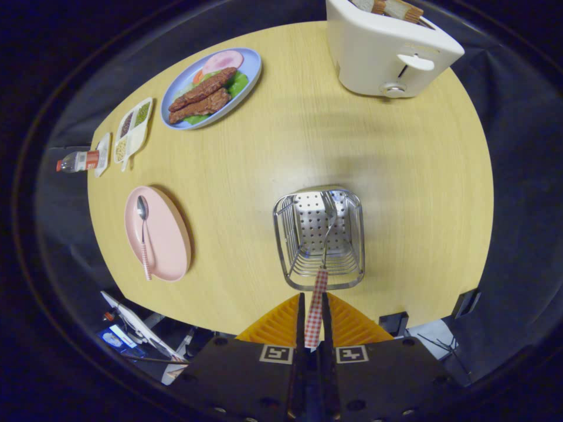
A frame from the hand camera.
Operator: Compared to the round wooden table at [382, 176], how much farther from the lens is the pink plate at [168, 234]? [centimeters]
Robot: approximately 9.4 cm
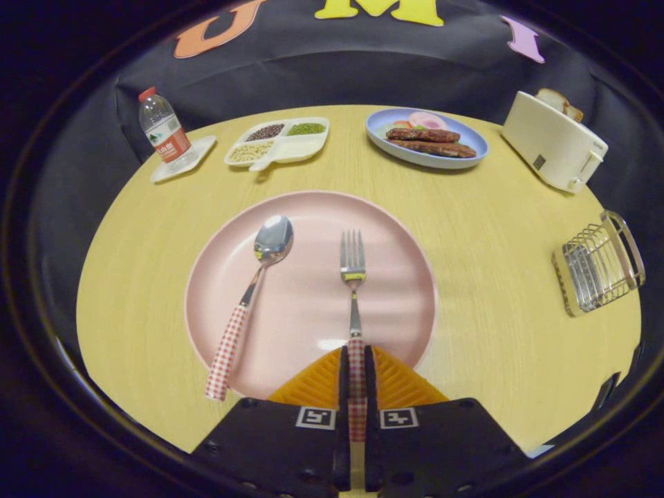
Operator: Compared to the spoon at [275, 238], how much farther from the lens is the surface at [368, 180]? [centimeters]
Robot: approximately 5.9 cm
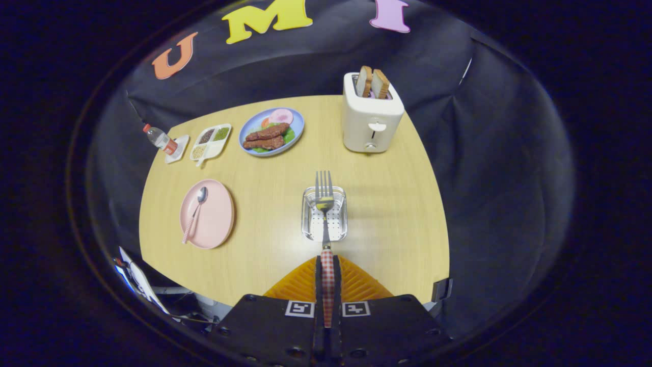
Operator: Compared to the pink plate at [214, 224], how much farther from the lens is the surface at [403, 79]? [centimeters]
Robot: approximately 15.1 cm
